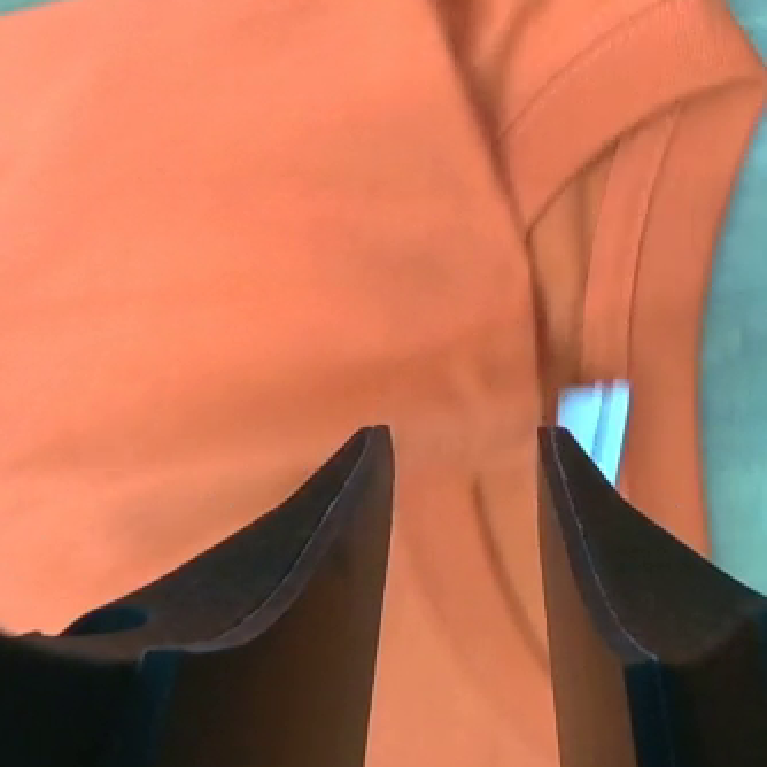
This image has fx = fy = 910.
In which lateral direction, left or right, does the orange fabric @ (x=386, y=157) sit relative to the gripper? I'd say left.
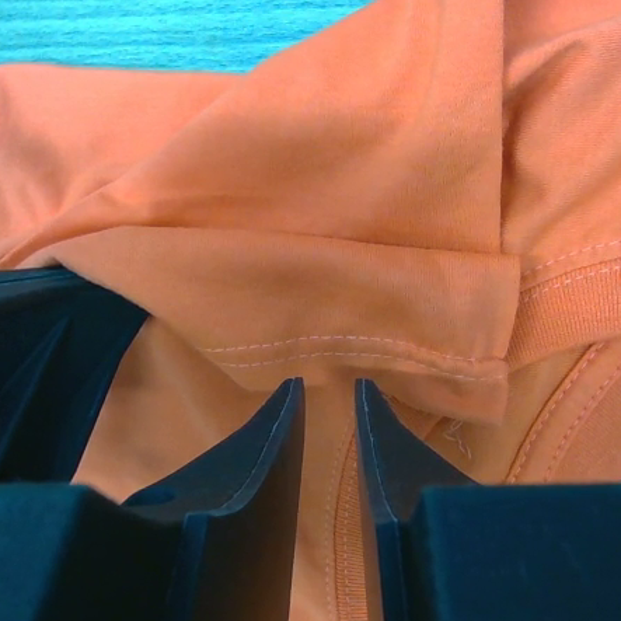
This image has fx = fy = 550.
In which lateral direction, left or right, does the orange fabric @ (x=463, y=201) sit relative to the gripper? I'd say right.
